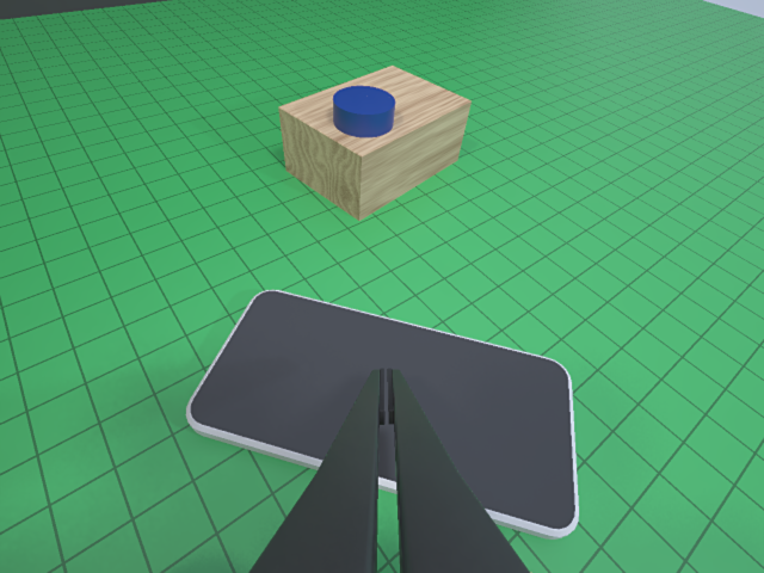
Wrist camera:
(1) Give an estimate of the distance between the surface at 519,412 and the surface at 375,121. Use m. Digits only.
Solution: 0.163
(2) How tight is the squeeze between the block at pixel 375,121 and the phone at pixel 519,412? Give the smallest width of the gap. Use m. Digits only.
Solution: 0.071
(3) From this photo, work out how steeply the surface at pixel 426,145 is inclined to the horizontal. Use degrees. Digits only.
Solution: 90
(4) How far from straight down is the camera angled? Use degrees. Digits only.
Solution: 41
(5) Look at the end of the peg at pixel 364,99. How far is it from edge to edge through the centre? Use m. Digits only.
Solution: 0.035
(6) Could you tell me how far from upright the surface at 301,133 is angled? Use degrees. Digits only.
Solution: 0
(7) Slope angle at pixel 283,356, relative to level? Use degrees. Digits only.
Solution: 0
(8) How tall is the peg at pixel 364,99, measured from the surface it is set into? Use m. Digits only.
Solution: 0.013
